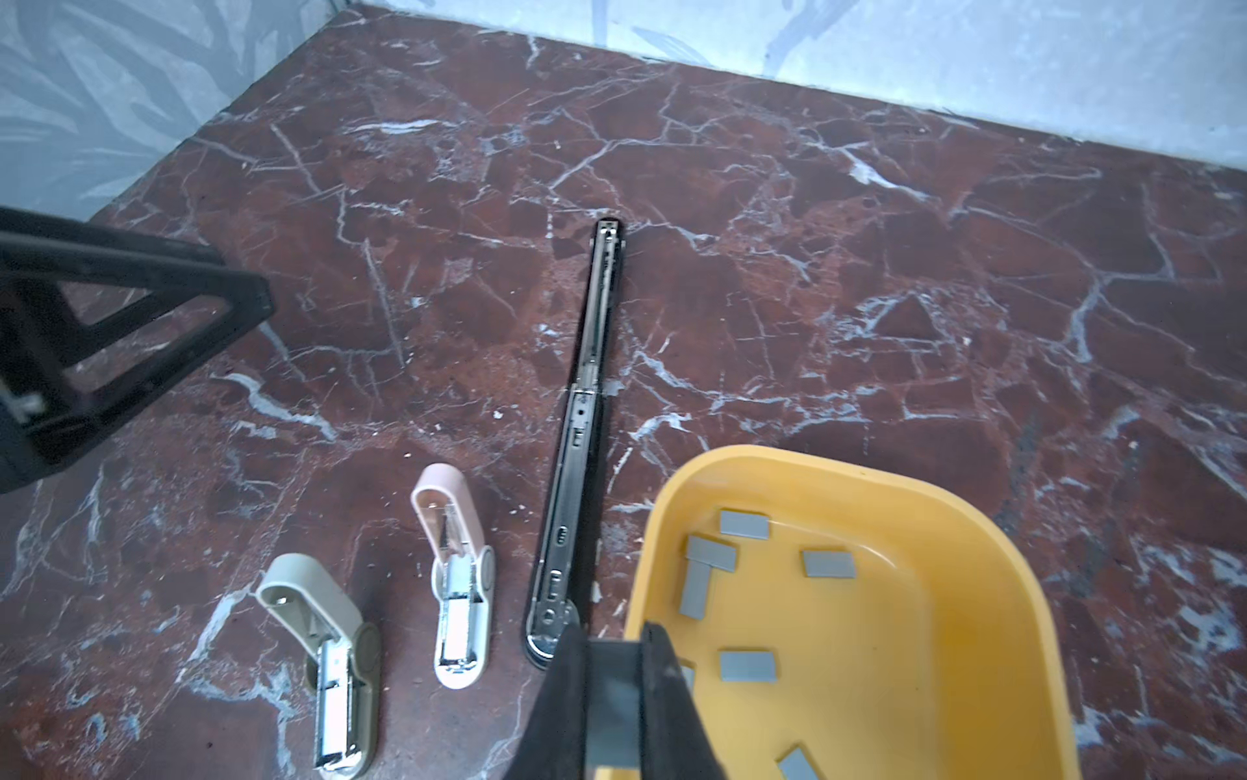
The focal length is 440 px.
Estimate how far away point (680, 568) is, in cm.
24.9
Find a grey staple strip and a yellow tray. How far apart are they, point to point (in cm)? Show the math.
Grey staple strip: at (738, 524), depth ≈ 25.6 cm
Yellow tray: at (919, 686), depth ≈ 22.0 cm
Difference in the image plane ≈ 10.5 cm
Depth difference = 25.6 − 22.0 = 3.6 cm
Distance = √(difference in the image plane² + depth difference²) = √(10.5² + 3.6²) = 11.1 cm
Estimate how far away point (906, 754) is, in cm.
21.0
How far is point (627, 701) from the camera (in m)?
0.08
